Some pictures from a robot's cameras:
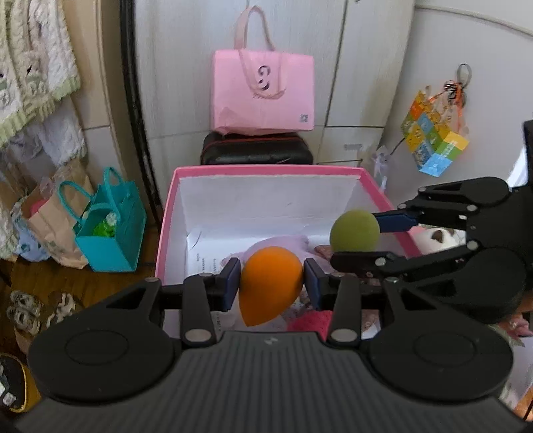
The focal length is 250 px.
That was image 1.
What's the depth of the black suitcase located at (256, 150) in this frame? 741 mm
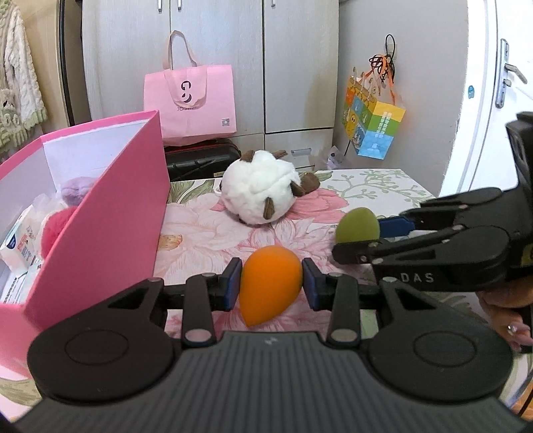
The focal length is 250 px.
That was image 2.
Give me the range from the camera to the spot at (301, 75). 925 mm
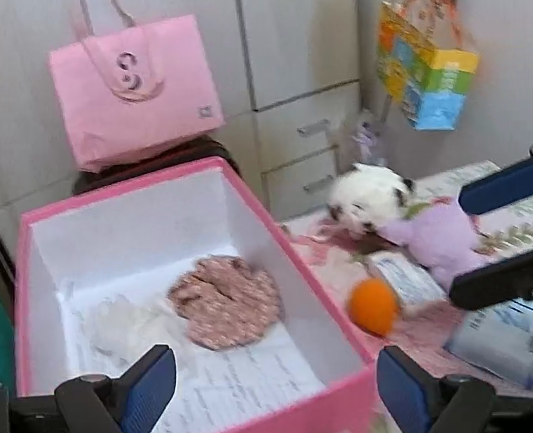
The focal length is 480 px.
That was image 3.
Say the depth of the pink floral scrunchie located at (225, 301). 412 mm
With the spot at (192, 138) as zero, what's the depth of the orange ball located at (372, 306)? -589 mm
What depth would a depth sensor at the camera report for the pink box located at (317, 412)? 243 mm
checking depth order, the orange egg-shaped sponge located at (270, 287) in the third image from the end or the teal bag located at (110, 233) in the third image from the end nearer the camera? the orange egg-shaped sponge
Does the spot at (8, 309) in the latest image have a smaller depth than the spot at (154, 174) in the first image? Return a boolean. false
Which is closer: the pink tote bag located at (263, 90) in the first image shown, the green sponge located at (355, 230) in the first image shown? the green sponge
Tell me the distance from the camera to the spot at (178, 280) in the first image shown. 203 mm
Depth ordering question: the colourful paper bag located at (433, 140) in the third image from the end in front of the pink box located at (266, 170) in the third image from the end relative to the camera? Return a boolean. false
